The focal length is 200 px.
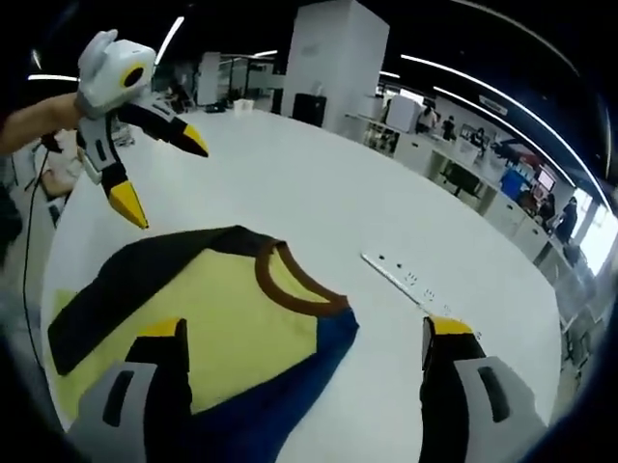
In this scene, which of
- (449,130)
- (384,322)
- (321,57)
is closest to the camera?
(384,322)

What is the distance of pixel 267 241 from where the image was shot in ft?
0.988

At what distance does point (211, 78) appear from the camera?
4.432 metres

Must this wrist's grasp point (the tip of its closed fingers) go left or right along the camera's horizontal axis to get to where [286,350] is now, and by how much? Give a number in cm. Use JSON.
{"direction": "left", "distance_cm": 3.1}

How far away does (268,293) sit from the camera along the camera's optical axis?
9.33 inches

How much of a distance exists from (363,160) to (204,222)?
1.908 feet

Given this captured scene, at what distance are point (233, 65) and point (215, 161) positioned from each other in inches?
255.40

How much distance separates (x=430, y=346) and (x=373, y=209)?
0.380 metres

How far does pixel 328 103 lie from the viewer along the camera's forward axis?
7.431 feet

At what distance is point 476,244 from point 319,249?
0.446 meters

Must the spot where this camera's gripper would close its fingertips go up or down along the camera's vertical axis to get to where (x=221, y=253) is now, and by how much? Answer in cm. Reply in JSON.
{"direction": "up", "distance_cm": 2.7}

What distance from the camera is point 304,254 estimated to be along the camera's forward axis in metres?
0.301

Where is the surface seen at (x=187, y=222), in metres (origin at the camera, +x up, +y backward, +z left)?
(0.018, -0.312, 0.202)

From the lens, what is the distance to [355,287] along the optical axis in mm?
267

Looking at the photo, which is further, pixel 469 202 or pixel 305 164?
pixel 469 202

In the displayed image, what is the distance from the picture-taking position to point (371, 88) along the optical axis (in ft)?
7.921

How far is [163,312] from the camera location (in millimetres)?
187

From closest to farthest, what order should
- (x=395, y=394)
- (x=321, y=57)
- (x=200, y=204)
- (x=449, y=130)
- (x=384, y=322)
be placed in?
(x=395, y=394) → (x=384, y=322) → (x=200, y=204) → (x=321, y=57) → (x=449, y=130)

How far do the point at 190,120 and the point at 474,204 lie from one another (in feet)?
10.843

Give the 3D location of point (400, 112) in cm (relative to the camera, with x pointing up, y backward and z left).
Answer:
(129.1, -173.9, -101.7)

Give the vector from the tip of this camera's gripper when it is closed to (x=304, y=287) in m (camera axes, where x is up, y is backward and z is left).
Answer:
(-0.014, -0.124, 0.012)

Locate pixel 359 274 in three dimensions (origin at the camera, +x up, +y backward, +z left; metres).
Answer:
(-0.061, -0.287, -0.079)

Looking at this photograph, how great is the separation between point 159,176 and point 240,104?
1097mm

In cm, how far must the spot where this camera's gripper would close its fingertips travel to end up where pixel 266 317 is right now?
10.8

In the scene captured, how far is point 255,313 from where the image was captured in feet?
0.704

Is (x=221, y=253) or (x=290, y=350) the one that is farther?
(x=221, y=253)

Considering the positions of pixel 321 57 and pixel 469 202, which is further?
pixel 469 202
